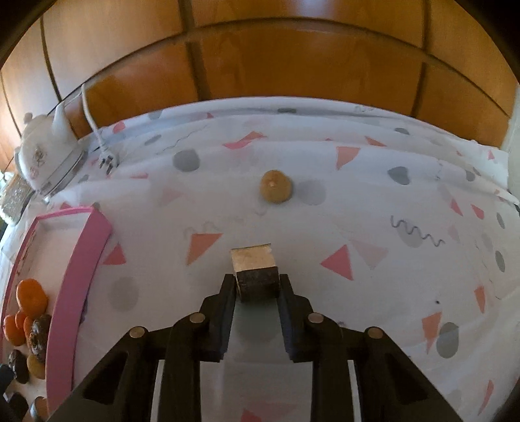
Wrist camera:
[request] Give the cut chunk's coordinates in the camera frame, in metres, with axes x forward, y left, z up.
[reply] [0.104, 0.000, -0.024]
